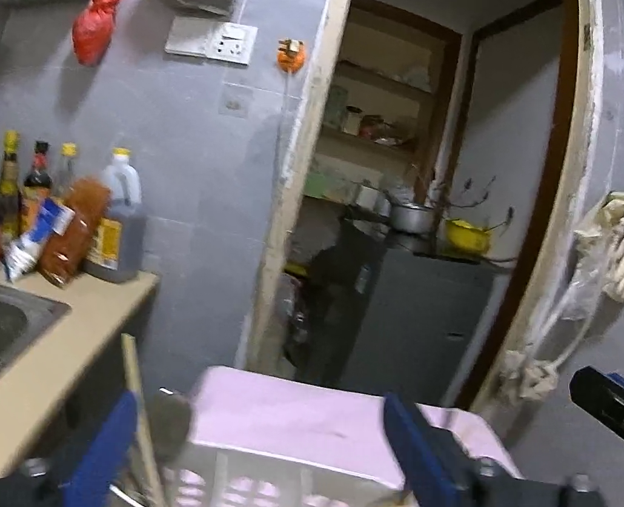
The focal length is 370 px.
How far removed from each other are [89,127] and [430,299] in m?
1.128

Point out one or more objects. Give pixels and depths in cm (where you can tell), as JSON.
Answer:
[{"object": "ladle-like utensil", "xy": [169, 424], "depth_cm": 18.0}, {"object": "pink worktop", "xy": [297, 415], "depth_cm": 42.8}, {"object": "chopstick", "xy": [142, 415]}]

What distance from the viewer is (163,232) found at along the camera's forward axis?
2.361 feet

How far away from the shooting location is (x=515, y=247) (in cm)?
124.0

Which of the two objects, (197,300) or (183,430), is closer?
(183,430)

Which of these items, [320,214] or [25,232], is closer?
[25,232]

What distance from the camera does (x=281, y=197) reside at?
2.432ft

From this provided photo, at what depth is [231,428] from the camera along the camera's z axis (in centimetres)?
37.0

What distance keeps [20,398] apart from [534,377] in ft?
3.311

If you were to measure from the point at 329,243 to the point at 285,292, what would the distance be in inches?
17.97

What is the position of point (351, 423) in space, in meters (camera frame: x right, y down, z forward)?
(0.055, 0.214, 0.442)

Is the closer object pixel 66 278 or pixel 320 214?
pixel 66 278

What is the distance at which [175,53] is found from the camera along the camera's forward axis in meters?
0.627

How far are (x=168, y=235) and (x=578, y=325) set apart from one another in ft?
3.311

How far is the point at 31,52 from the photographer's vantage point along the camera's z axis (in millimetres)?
572

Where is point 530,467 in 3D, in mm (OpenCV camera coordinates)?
(650, 574, 799)

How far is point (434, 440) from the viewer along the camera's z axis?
8.7 cm

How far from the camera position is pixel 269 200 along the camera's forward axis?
736 millimetres
